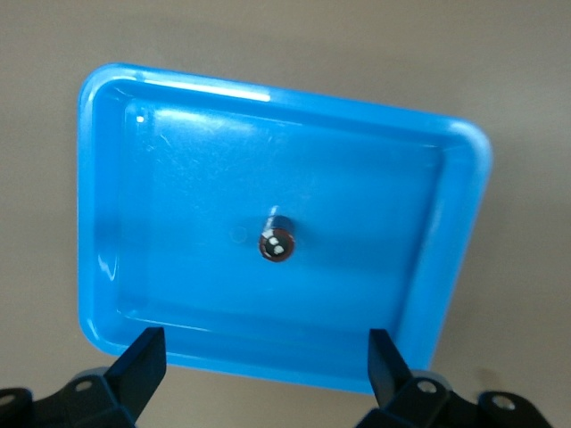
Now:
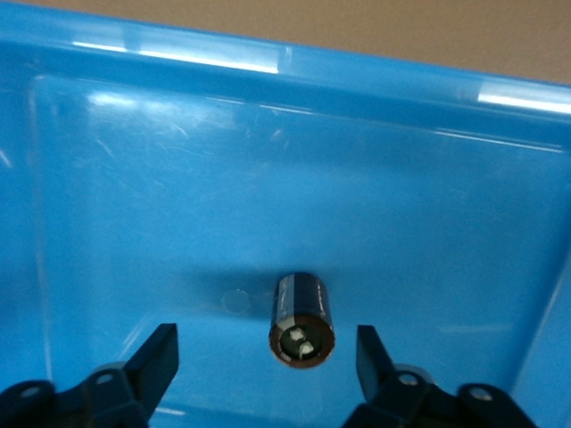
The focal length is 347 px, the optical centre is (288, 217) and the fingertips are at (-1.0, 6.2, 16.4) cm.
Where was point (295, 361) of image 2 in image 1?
[272, 257]
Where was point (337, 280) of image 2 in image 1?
[301, 220]
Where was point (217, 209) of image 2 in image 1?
[229, 176]
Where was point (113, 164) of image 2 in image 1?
[169, 149]
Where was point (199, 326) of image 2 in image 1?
[215, 248]
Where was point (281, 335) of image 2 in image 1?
[265, 241]
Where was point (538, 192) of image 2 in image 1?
[419, 168]
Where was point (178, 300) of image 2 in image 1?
[204, 233]
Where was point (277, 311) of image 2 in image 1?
[263, 231]
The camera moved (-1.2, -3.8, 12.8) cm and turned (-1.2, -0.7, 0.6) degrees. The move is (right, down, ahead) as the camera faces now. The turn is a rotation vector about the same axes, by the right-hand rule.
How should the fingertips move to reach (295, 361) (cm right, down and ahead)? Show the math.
Same point in image 1: (272, 257)
Lens distortion: small
With the camera's turn undone = (272, 257) rotated by (1.2, 0.7, -0.6) degrees = (277, 250)
Parallax in y = 250 - 361 = -111 px
Pixels from centre = 250 - 217 = 33 px
Depth = (focal length · move down - pixels from centre · move ahead) / parallax = (347 · (-3.8) - 33 · 12.8) / (-111) = (-1318.6 - 422.4) / (-111) = -1741 / (-111) = 15.7 cm
Right of the camera = (x - centre x) · depth / focal length = (295 - 288) · 15.7 / 347 = 0.3 cm
Down from the camera = (y - centre y) · depth / focal length = (361 - 217) · 15.7 / 347 = 6.5 cm
From the fingertips = (right, down, depth) - fingertips = (0.3, 6.5, 15.7) - (-1.0, 6.2, 16.4) = (1.3, 0.3, -0.7) cm
Between the fingers? yes
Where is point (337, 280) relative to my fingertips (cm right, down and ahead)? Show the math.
Same point in image 1: (301, 220)
Lens distortion: small
With the camera's turn undone = (301, 220) rotated by (1.2, 0.7, -0.6) degrees = (305, 213)
Parallax in y = 213 - 280 = -67 px
Pixels from centre = 213 - 217 = -4 px
Depth = (focal length · move down - pixels from centre · move ahead) / parallax = (347 · (-3.8) - (-4) · 12.8) / (-67) = (-1318.6 - (-51.2)) / (-67) = -1267.4 / (-67) = 18.9 cm
Right of the camera = (x - centre x) · depth / focal length = (337 - 288) · 18.9 / 347 = 2.7 cm
Down from the camera = (y - centre y) · depth / focal length = (280 - 217) · 18.9 / 347 = 3.4 cm
From the fingertips = (right, down, depth) - fingertips = (2.7, 3.4, 18.9) - (-1.0, 6.2, 16.4) = (3.7, -2.8, 2.5) cm
Between the fingers? no
